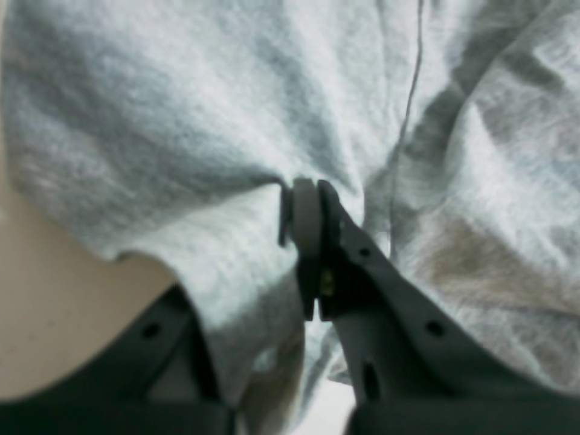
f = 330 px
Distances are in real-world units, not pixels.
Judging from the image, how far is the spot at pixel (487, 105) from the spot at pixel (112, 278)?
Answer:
approx. 18.6 cm
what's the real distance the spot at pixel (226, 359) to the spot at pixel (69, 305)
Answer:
approx. 8.0 cm
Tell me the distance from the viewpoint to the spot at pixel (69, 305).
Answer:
approx. 12.2 cm
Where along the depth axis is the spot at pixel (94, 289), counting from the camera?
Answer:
approx. 12.3 cm
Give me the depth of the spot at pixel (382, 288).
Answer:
approx. 7.2 cm
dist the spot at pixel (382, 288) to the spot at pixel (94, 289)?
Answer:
approx. 10.7 cm
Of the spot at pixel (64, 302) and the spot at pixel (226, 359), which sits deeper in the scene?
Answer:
the spot at pixel (64, 302)
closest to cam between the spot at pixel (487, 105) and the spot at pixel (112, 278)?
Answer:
the spot at pixel (112, 278)
